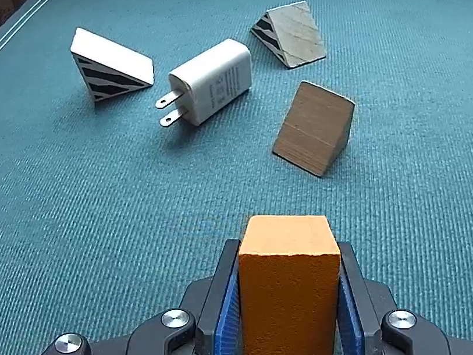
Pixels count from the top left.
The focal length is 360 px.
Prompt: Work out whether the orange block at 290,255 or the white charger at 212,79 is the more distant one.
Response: The farther one is the white charger.

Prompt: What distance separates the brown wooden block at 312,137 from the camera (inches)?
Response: Approximately 6.7in.

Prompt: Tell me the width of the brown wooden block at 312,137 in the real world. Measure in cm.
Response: Just about 3.3cm.

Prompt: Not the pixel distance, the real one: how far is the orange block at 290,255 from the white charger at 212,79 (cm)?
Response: They're about 11.1cm apart.

